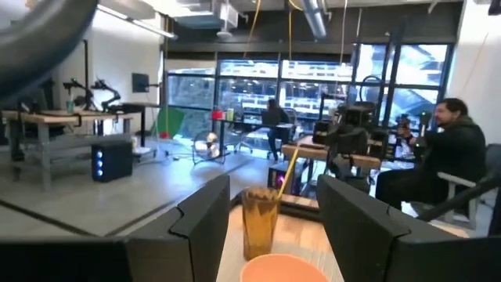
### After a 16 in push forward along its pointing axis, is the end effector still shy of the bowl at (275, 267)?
Nope

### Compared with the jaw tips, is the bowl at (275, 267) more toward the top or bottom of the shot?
Bottom

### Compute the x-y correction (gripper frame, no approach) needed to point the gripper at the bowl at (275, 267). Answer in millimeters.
Right by 33 mm; down by 326 mm

